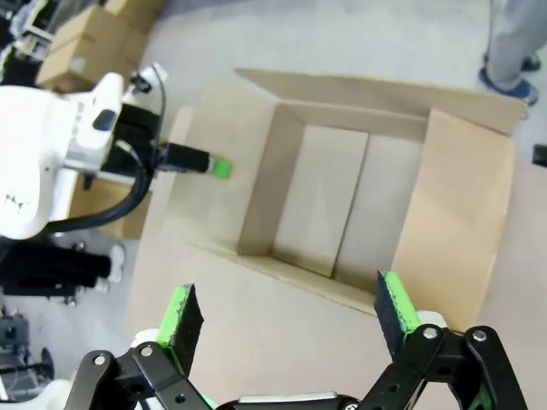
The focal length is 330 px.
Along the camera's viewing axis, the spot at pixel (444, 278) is 35.6 cm out.
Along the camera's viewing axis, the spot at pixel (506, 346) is 37.4 cm out.
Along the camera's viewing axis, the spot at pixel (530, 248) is 38.7 cm out.
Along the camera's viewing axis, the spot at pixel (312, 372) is 54.6 cm out.
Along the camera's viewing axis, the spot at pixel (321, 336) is 55.3 cm out.
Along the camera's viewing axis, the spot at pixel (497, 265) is 41.2 cm out.
